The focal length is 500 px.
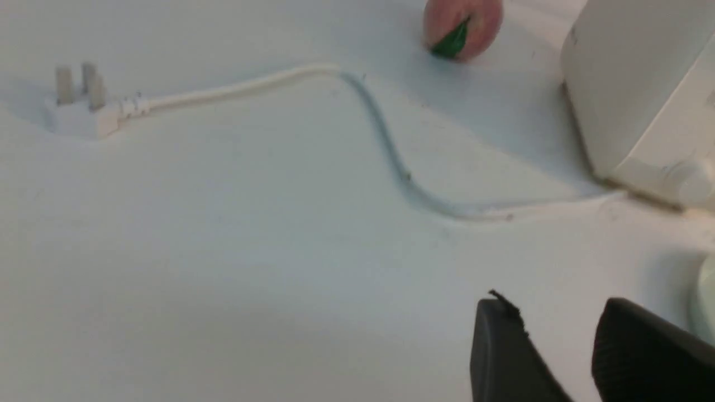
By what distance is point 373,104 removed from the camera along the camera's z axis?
0.401 m

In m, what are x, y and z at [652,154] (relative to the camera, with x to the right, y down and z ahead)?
(0.219, -0.040, 0.380)

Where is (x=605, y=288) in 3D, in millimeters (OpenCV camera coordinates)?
(165, 55, 342)

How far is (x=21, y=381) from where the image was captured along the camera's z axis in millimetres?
187

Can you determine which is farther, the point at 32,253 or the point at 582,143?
the point at 582,143

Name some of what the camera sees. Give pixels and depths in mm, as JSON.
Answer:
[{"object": "bread machine", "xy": [630, 84], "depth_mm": 393}]

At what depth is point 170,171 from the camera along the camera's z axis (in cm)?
28.4

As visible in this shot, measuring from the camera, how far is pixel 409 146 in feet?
1.245

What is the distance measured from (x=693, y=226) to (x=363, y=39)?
0.338 metres

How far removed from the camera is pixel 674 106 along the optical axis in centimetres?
35.7

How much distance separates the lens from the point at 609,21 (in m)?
0.456

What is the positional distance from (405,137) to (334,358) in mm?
200

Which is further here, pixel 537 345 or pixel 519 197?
pixel 519 197

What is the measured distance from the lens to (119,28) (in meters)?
0.365

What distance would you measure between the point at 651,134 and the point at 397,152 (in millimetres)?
187

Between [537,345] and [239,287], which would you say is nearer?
[239,287]

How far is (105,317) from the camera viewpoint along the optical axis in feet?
0.704
